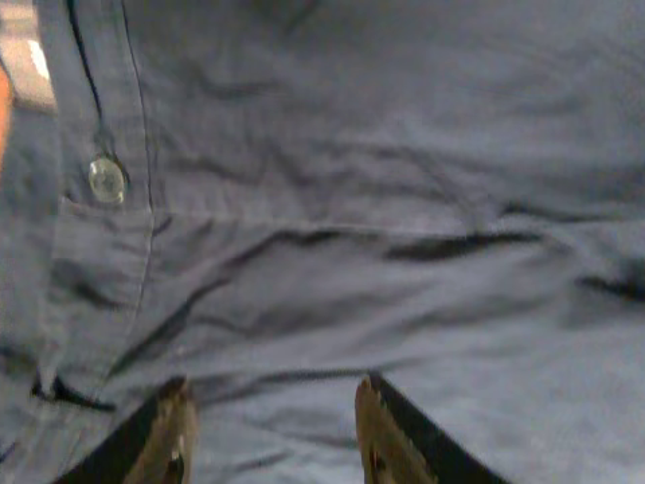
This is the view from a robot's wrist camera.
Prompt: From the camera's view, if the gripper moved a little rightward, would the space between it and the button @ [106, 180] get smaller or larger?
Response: larger

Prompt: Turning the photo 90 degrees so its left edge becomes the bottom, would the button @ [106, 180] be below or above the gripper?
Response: below

